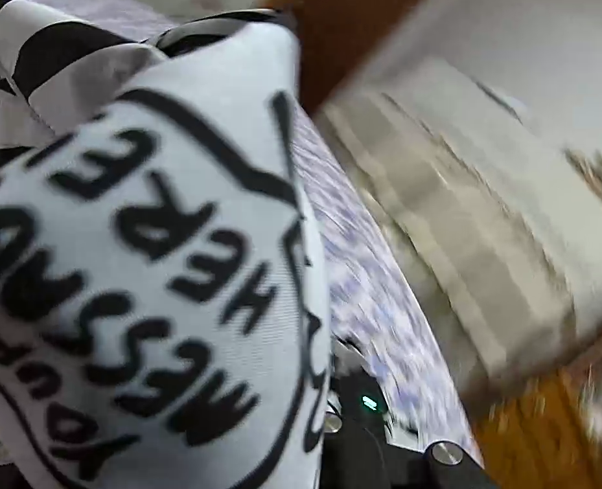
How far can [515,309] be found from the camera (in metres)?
1.116

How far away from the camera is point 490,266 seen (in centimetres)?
121.6

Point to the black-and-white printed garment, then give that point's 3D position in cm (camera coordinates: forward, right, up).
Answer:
[131,299], at (4.2, -1.9, -0.6)

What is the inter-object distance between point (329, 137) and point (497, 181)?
2.899ft

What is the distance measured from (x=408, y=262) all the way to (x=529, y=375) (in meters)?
0.590

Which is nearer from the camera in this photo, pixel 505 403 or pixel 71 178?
pixel 71 178

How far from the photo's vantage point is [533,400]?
3.303ft

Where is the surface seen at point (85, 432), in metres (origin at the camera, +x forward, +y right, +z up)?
(0.043, -0.028, -0.026)

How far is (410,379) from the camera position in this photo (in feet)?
1.978

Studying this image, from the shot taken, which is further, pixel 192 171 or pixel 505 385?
pixel 505 385

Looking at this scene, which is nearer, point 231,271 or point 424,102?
point 231,271

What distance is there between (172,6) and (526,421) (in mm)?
2296

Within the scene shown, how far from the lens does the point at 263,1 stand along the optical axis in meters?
1.872

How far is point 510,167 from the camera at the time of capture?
1360 mm

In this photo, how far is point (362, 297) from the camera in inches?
26.10

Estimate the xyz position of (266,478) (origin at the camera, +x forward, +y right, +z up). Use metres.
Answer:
(0.054, -0.004, -0.036)

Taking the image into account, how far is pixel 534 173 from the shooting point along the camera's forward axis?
129.3cm

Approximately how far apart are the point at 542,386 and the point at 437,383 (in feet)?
2.025
